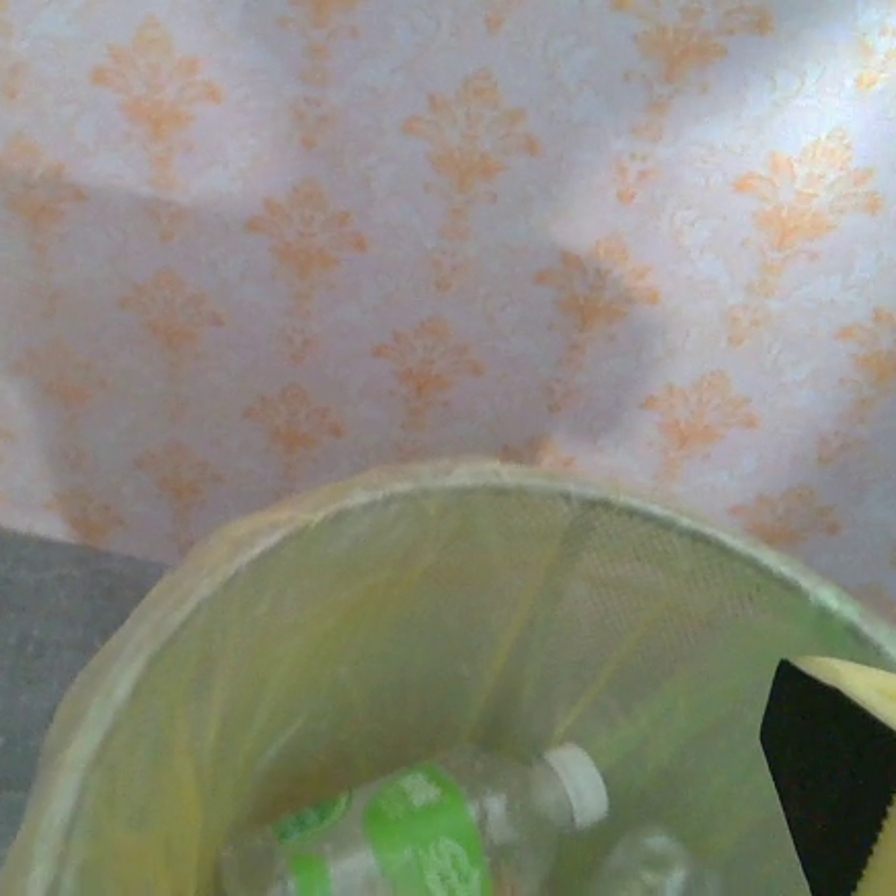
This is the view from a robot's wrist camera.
sideways move needed to align with the bin at (387, 588)? Reply in plain English.
The left/right displacement of the bin at (387, 588) relative to the tool tip is 0.8 cm to the right.

Estimate the camera's range to the bin at (387, 588). Reply in plain English.
The estimated depth of the bin at (387, 588) from the camera is 29.8 cm.

